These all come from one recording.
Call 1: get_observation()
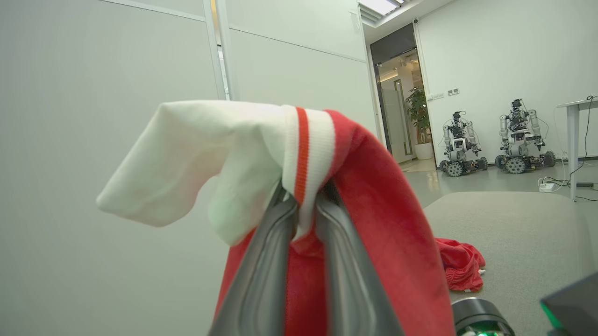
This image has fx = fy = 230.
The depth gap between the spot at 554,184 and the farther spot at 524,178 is 0.5 metres.
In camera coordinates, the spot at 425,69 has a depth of 3.8 metres.
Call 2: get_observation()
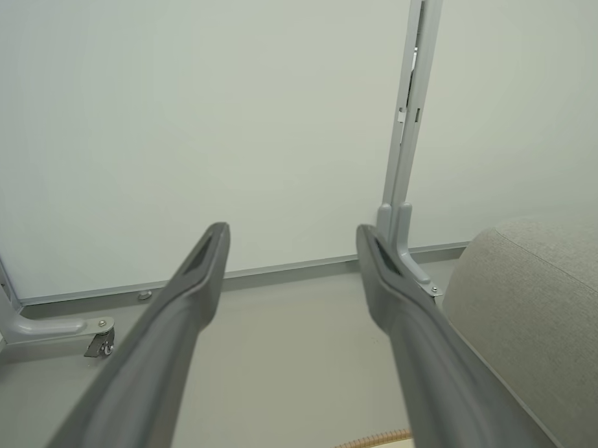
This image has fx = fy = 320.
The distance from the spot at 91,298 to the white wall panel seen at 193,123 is 0.5 metres.
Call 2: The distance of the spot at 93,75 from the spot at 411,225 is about 0.9 metres.
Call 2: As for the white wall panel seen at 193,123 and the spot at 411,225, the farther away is the spot at 411,225.
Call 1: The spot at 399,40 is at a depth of 4.1 metres.
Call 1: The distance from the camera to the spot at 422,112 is 4.5 metres.
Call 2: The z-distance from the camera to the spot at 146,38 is 0.6 metres.
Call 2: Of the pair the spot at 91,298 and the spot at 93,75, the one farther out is the spot at 91,298.
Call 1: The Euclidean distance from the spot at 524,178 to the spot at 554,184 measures 0.6 metres.
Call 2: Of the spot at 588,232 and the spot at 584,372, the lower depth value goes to the spot at 584,372.
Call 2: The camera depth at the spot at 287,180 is 0.8 metres.
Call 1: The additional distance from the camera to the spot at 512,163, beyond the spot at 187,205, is 2.7 metres.
